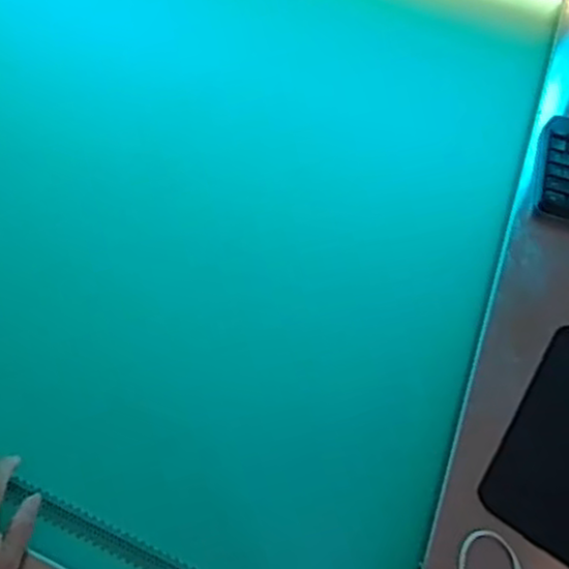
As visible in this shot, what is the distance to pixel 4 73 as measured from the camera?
1.210 meters

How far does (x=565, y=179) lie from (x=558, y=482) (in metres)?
0.332

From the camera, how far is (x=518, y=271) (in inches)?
31.25

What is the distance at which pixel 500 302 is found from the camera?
0.771 metres

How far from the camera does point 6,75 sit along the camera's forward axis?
3.978 ft

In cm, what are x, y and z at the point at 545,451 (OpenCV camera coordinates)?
(23.3, 14.7, 71.8)

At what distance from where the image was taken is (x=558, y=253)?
2.656 ft

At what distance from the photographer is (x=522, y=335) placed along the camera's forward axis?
2.501 feet

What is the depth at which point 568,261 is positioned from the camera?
810mm

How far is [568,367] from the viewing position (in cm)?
76.2

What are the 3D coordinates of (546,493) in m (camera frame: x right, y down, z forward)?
(0.226, 0.180, 0.698)

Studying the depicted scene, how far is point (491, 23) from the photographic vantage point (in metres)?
1.080

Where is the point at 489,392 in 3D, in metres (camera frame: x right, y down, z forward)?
(0.189, 0.097, 0.728)
